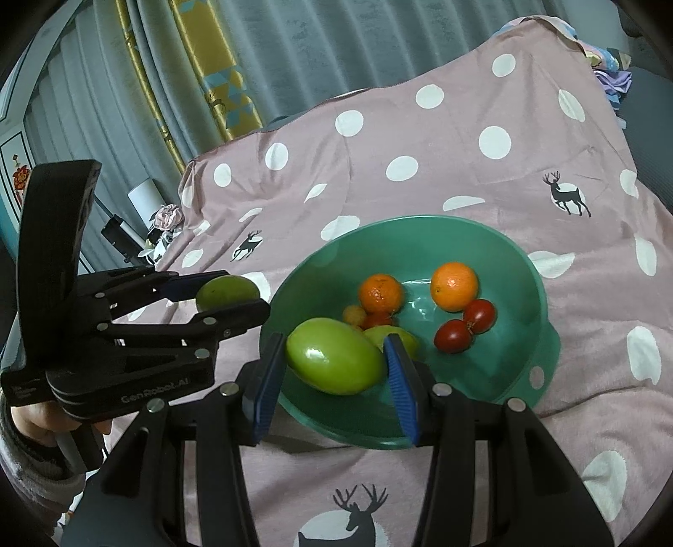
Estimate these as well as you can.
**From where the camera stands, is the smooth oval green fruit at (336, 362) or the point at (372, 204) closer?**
smooth oval green fruit at (336, 362)

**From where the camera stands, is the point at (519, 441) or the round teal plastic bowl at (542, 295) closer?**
point at (519, 441)

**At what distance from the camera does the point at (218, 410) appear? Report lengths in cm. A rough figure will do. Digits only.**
6

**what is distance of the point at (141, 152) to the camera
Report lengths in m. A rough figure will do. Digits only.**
0.99

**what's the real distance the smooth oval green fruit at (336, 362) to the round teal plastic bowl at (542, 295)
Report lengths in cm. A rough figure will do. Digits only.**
13

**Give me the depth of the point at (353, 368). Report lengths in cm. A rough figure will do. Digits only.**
10

